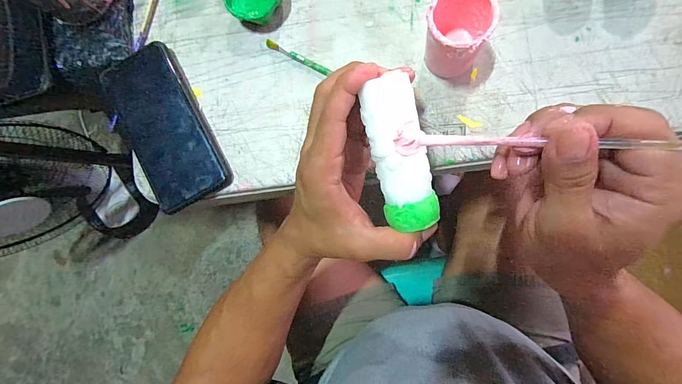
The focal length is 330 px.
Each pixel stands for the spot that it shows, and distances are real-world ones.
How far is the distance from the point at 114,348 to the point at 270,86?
4.367 feet

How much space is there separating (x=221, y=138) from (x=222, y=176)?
39 millimetres

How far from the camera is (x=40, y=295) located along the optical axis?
126.0 cm

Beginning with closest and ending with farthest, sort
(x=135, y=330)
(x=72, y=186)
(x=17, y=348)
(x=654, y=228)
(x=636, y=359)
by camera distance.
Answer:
(x=654, y=228), (x=636, y=359), (x=72, y=186), (x=135, y=330), (x=17, y=348)

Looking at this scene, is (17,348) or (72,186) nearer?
(72,186)

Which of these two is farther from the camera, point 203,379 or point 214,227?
point 214,227

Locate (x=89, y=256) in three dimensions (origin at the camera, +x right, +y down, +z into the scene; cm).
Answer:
(-91.0, 23.5, 122.7)

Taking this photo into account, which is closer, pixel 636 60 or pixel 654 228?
pixel 654 228

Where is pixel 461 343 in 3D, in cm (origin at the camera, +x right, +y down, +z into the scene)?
(12.3, 15.3, 33.1)

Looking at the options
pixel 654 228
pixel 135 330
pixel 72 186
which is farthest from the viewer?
pixel 135 330

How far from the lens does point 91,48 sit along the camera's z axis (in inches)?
13.54

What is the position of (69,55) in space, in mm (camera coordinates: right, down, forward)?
(-275, -139, 344)

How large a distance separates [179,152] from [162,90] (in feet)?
0.218

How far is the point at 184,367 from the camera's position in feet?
1.134

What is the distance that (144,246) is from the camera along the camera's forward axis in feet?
3.849

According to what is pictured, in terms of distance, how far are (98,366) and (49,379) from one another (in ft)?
0.720

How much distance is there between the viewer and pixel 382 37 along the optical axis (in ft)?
1.026

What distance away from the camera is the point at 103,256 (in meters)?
1.196

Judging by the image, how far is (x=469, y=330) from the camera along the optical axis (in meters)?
0.350

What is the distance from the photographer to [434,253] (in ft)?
2.012

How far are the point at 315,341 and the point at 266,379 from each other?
17.0cm

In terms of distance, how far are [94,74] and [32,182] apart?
0.781m

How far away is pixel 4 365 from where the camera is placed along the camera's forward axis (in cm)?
133.0
